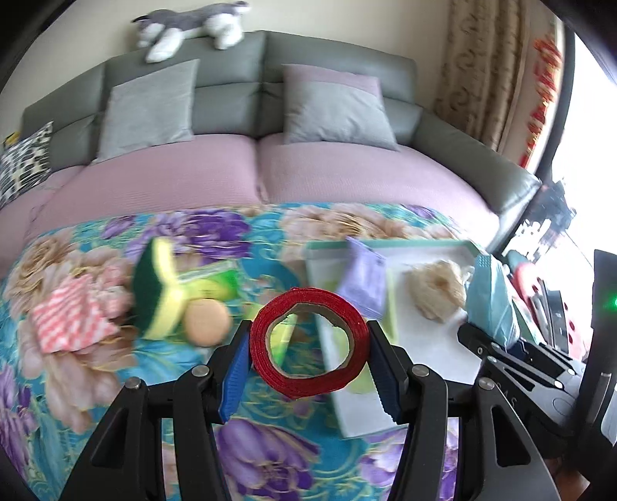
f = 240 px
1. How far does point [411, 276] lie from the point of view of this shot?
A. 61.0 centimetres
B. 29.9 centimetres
B.
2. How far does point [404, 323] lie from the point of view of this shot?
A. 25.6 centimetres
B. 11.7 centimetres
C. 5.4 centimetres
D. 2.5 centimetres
A.
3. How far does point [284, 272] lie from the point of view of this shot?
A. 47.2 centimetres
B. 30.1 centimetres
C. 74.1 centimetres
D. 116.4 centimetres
B.
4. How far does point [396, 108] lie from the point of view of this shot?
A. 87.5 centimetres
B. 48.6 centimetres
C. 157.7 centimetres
A.
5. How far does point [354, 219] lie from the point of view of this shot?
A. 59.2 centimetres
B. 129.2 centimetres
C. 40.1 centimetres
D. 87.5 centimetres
C.
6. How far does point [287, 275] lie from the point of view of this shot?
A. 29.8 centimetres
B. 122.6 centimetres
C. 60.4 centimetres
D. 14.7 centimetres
A.
